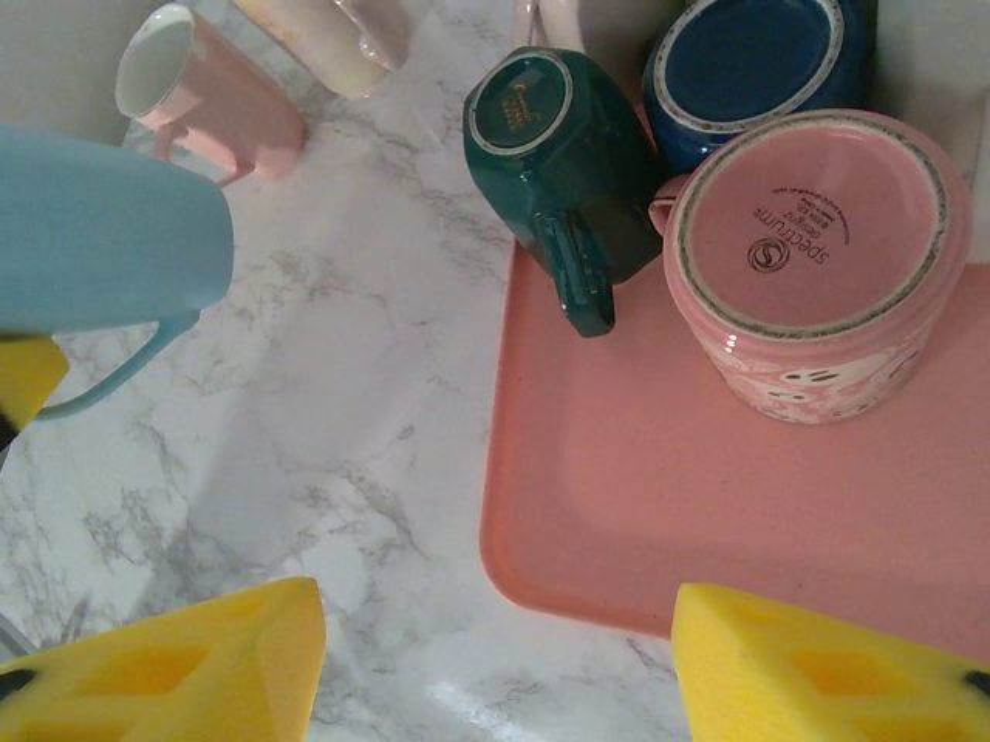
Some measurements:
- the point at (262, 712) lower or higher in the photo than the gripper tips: lower
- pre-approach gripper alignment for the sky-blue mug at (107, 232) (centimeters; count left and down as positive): [14.9, -2.6]
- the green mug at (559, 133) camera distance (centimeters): 23.9
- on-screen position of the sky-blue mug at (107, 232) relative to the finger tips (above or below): above
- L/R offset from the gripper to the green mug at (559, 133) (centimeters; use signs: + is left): -2.3
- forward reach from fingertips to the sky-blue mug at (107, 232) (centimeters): 15.9
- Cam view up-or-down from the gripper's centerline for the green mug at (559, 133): up
